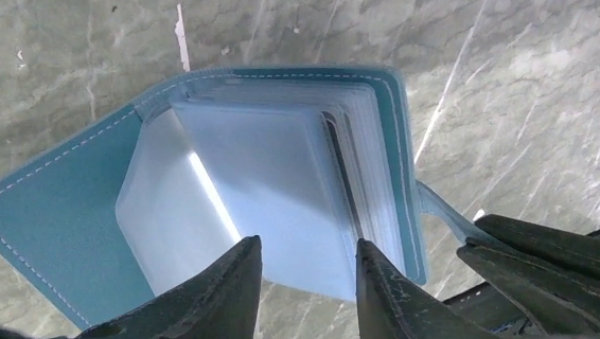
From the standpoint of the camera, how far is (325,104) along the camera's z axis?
131 mm

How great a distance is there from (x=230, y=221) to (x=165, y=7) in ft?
0.269

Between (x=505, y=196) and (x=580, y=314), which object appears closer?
(x=580, y=314)

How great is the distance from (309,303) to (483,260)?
14.6 centimetres

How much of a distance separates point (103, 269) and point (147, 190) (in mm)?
33

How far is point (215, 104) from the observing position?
14.9 centimetres

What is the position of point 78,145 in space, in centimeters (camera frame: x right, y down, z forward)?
(-7.0, -0.7, 15.0)

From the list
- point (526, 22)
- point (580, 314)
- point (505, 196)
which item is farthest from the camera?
point (505, 196)

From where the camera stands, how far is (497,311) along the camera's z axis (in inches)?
14.59

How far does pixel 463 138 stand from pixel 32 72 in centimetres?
20.3

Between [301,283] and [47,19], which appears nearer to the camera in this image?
[47,19]

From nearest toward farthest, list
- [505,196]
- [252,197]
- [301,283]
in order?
[252,197], [301,283], [505,196]

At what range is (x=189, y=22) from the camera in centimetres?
16.0

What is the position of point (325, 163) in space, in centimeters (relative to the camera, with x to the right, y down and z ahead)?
(0.8, -0.2, 14.1)

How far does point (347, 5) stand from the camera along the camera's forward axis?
18.3cm

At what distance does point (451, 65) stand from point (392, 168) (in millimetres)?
98

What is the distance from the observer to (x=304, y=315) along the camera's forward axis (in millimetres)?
261

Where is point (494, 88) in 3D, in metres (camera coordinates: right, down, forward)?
(0.105, -0.044, 0.243)

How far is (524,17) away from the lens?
0.228 m

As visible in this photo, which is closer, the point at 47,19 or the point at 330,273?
the point at 47,19

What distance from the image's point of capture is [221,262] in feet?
0.382

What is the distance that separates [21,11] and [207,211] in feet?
0.285

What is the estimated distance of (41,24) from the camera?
0.467ft
